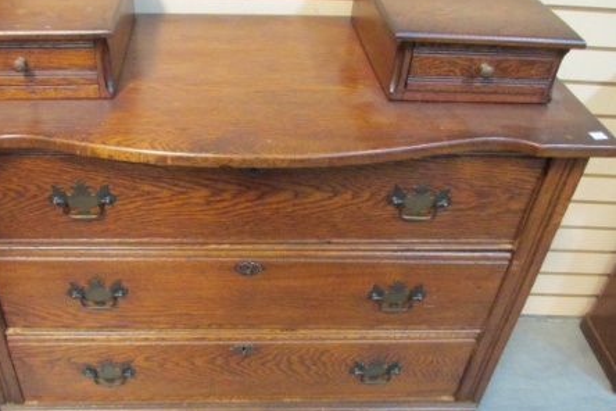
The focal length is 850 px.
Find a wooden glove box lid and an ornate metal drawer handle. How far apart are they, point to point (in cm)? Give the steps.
Wooden glove box lid: at (455, 32), depth ≈ 119.7 cm
Ornate metal drawer handle: at (82, 200), depth ≈ 123.8 cm
Difference across the image ≈ 58.0 cm
Depth difference = 123.8 - 119.7 = 4.1 cm
Distance = sqrt(difference across the image^2 + depth difference^2) = sqrt(58.0^2 + 4.1^2) = 58.1 cm
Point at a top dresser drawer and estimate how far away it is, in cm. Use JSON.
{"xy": [250, 200], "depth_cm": 125.5}
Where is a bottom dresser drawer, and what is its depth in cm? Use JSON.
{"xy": [239, 370], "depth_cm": 148.9}
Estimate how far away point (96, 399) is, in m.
1.527
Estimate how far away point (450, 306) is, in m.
1.405
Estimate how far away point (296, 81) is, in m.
1.287
